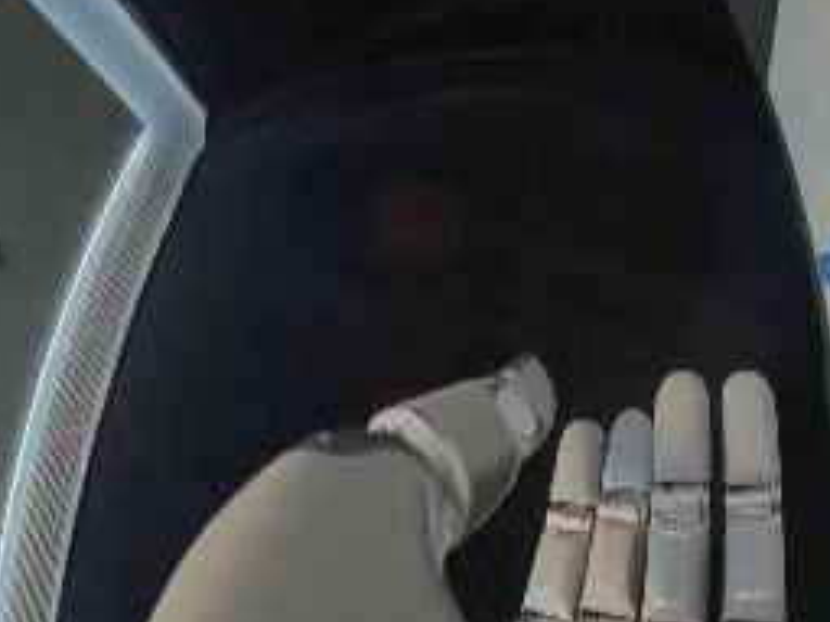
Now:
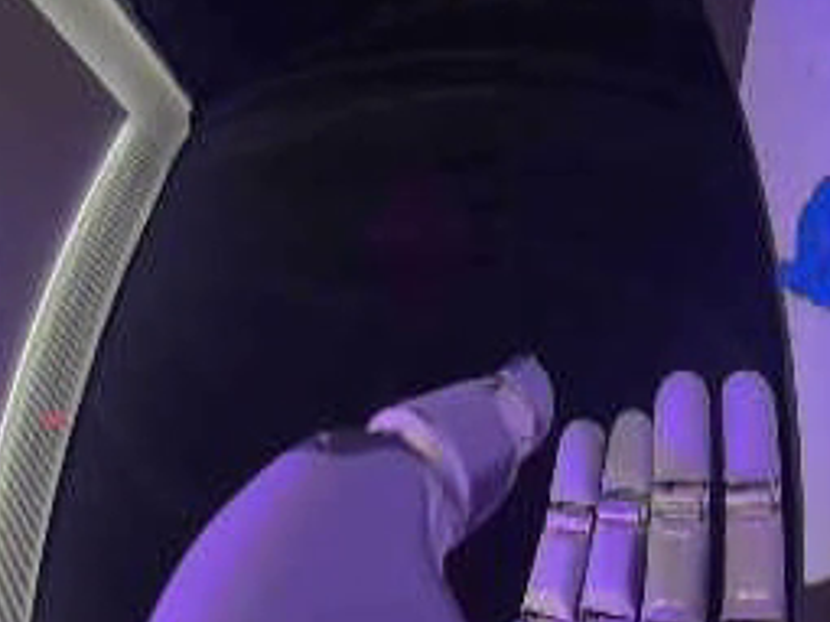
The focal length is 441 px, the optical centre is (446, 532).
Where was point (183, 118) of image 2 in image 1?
[198, 127]
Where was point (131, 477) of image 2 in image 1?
[154, 483]
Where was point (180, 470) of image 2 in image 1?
[203, 476]
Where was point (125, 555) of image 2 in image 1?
[148, 561]
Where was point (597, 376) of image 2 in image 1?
[624, 375]
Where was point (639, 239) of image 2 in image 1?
[664, 235]
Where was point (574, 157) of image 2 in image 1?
[595, 155]
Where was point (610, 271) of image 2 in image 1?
[635, 269]
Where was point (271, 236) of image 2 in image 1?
[291, 240]
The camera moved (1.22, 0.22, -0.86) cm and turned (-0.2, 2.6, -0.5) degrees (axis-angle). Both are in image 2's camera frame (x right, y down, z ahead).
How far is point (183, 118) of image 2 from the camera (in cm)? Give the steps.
Same point in image 1: (198, 127)
Lens distortion: too large to triangulate
Estimated depth ≈ 131.4 cm
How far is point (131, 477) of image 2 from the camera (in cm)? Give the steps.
Same point in image 1: (154, 483)
Lens distortion: too large to triangulate
Estimated depth ≈ 102.1 cm
